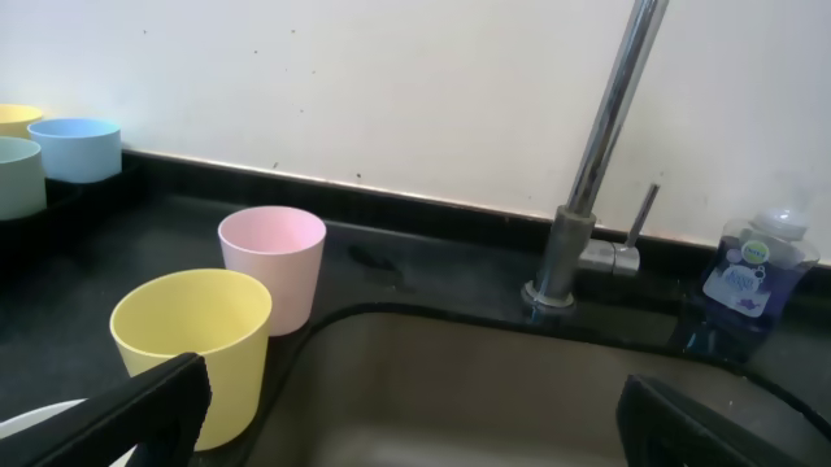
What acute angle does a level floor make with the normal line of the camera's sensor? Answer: 28 deg
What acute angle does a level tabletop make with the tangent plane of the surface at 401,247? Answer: 0 deg
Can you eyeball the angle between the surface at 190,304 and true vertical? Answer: 11 deg
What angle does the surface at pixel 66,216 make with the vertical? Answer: 1 deg
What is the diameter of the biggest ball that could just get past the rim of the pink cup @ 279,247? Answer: 2.5 inches
